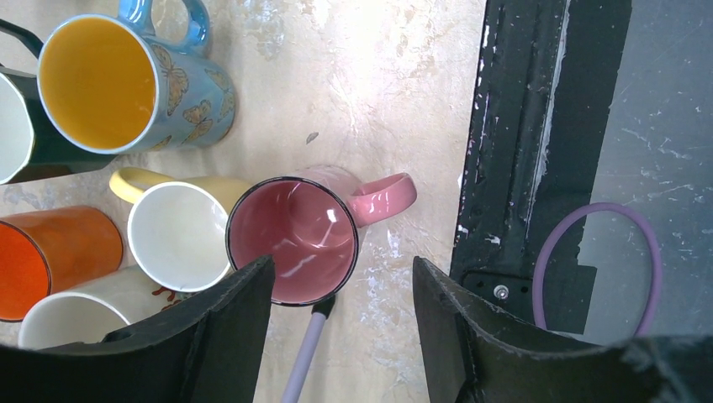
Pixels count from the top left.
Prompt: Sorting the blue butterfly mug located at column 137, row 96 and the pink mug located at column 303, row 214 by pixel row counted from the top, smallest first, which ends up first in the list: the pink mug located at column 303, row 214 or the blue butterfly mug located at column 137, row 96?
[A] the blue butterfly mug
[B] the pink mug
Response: [A]

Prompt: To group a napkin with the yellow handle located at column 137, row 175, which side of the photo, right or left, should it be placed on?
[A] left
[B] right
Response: [A]

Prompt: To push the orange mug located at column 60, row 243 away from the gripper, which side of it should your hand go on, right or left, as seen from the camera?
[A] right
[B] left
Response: [A]

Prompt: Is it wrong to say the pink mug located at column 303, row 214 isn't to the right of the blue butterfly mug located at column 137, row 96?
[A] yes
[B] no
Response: [A]

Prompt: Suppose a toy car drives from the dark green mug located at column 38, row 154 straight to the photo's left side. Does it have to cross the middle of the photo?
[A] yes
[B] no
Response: [B]

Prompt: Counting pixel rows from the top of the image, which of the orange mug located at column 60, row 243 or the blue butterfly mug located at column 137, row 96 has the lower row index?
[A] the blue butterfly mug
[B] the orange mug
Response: [A]

